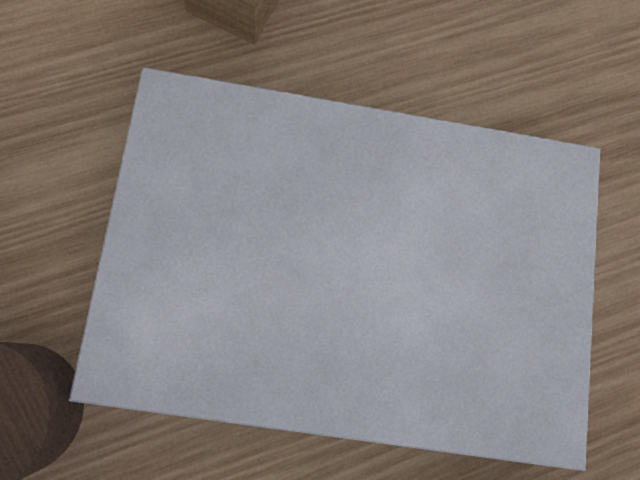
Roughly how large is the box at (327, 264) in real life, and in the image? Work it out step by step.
True size ≈ 20.9 cm
Edges: (105, 234), (592, 300)
Apparent size = √((592 − 105)² + (300 − 234)²) = 491 px
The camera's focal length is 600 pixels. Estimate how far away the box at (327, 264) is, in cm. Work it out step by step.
Depth = focal length × true size / apparent size = 600 × 20.9 / 491 = 25.5 cm
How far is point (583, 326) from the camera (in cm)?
26.0
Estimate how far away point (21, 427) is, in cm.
21.6
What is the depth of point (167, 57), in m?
0.297
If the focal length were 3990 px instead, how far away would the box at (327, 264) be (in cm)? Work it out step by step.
Depth = focal length × true size / apparent size = 3990 × 20.9 / 491 = 169.8 cm
